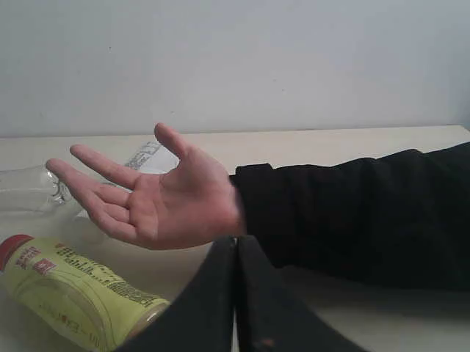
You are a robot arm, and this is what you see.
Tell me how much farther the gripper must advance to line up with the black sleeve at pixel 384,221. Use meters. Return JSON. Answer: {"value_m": 0.13}
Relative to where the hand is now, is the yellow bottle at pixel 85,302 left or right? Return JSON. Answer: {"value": "left"}
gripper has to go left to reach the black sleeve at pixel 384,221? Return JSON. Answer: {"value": false}
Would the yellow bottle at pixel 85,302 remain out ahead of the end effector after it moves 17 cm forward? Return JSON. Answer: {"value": false}
